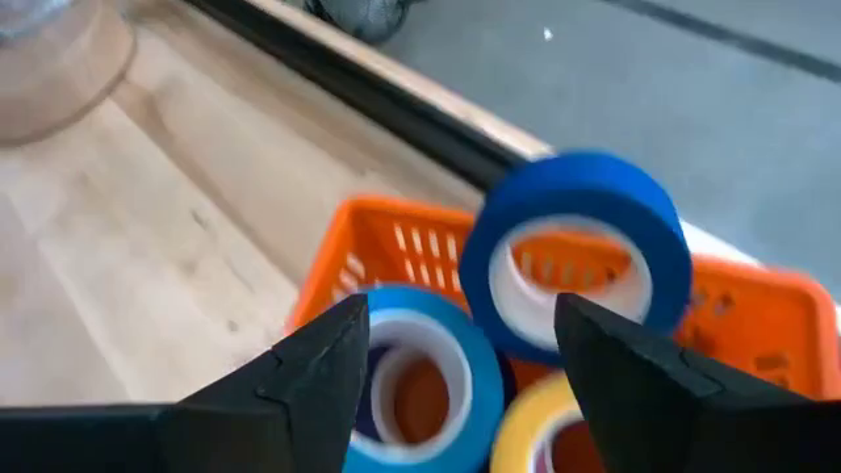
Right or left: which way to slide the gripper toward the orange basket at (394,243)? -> Left
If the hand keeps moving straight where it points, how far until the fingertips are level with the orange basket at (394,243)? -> Approx. 0.053 m
